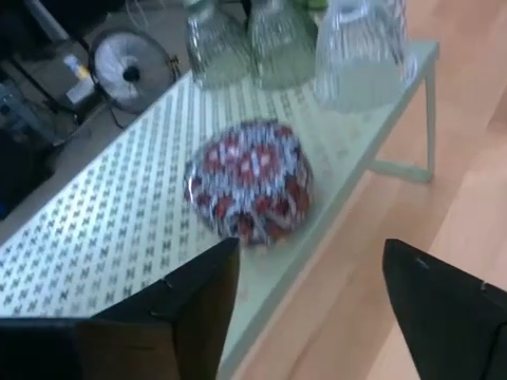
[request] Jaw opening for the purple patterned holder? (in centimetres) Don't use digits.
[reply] Six centimetres
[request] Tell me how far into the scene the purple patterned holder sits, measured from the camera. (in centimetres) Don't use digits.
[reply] Fifteen centimetres
